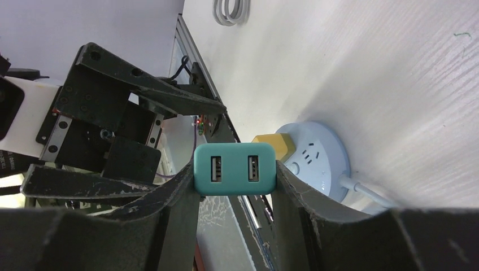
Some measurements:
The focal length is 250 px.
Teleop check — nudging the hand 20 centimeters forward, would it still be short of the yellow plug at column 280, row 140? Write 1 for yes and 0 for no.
0
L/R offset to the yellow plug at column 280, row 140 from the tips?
For the yellow plug at column 280, row 140: 49 millimeters to the right.
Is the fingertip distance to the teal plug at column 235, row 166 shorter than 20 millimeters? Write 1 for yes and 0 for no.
0
